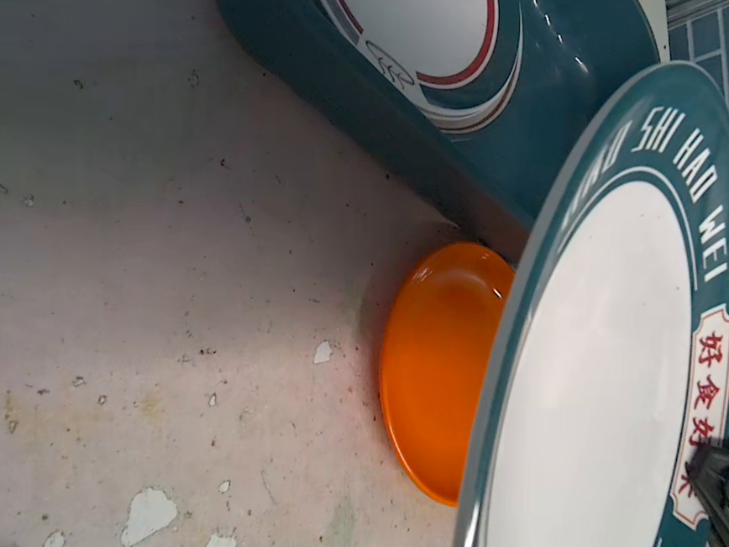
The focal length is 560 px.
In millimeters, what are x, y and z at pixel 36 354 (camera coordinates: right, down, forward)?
(-115, 27, 226)

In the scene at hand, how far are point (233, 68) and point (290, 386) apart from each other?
14.6 centimetres

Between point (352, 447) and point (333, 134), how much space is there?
0.158 meters

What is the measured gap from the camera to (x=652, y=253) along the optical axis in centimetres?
15.8

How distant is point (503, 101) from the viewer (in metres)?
0.367

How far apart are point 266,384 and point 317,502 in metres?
0.063

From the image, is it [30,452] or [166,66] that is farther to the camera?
[166,66]

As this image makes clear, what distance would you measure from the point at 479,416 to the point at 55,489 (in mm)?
195

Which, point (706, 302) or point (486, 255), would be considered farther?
point (486, 255)

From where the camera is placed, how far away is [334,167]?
31.6 cm

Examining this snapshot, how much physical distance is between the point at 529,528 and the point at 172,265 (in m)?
0.183

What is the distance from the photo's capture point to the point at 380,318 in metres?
0.327

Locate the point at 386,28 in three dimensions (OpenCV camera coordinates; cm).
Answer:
(1.4, -12.8, 31.8)

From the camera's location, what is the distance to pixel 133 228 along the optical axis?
0.250 meters

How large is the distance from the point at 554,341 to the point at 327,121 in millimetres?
214

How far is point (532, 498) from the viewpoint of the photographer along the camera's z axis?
0.441 feet

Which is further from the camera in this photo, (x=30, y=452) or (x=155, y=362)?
(x=155, y=362)

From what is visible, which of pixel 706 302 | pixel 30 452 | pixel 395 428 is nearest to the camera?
pixel 706 302

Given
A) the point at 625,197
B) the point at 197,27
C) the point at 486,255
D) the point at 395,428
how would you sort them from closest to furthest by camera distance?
the point at 625,197
the point at 197,27
the point at 395,428
the point at 486,255

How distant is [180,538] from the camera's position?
25.2 cm

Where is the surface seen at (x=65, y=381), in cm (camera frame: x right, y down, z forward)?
(-10.7, 3.7, 23.1)

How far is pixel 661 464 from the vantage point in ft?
0.601

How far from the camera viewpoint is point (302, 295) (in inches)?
11.68
